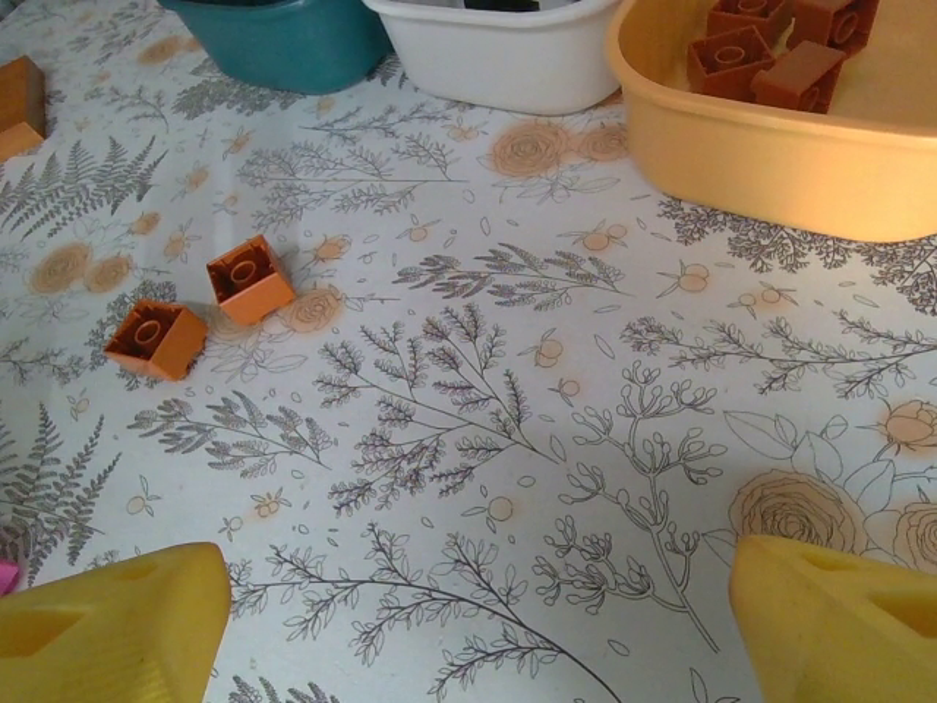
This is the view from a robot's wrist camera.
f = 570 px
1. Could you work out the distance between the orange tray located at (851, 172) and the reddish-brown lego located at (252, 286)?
Around 0.249 meters
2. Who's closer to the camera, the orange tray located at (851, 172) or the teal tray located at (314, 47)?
The orange tray
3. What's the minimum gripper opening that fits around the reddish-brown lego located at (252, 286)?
Around 0.032 meters
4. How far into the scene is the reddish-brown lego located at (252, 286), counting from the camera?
Around 0.270 meters
